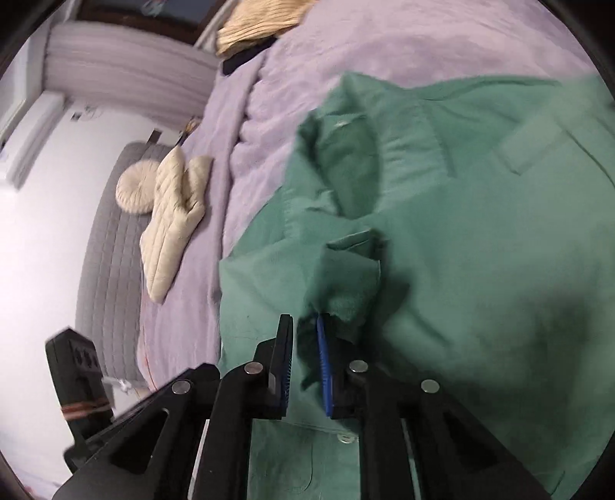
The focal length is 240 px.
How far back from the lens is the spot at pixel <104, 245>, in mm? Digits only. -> 1015
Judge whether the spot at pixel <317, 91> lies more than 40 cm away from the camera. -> No.
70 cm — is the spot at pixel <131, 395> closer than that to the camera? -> No.
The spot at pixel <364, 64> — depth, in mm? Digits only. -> 178
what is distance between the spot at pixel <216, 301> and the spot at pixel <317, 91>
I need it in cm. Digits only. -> 34.0
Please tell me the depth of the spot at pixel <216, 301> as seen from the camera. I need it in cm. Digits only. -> 35.6
